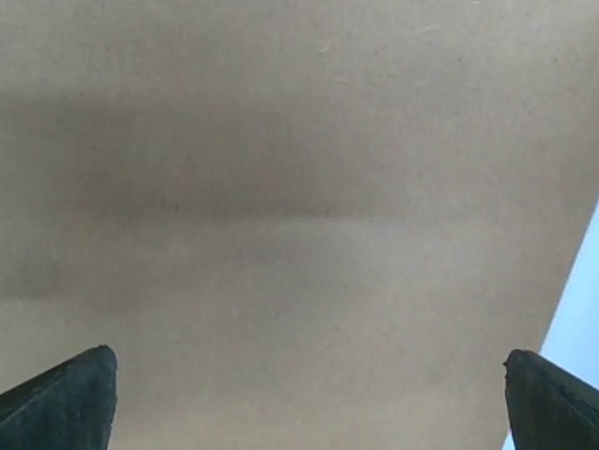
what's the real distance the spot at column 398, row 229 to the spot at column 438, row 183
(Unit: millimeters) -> Around 17 mm.
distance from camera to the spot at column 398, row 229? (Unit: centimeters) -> Around 18.9 cm.
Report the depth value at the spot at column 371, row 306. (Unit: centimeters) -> Around 19.8 cm.
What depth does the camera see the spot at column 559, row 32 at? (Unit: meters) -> Around 0.178 m.
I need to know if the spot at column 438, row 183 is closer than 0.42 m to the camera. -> Yes.
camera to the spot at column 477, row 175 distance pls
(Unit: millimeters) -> Around 189 mm.
